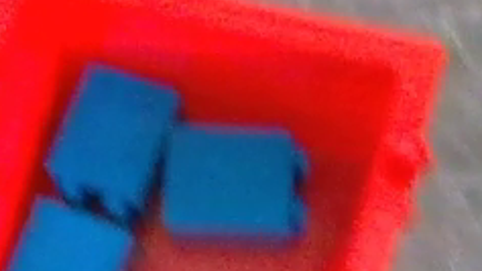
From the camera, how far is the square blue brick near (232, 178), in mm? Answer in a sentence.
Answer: From the viewpoint of this photo, the square blue brick near (232, 178) is 239 mm away.
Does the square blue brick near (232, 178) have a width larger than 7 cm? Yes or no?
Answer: no
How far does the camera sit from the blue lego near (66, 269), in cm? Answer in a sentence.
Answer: Seen from the camera, the blue lego near (66, 269) lies at a depth of 24.1 cm.
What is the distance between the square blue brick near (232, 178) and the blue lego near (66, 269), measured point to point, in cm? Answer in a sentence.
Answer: Measured point to point, the square blue brick near (232, 178) and the blue lego near (66, 269) are 5.7 cm apart.
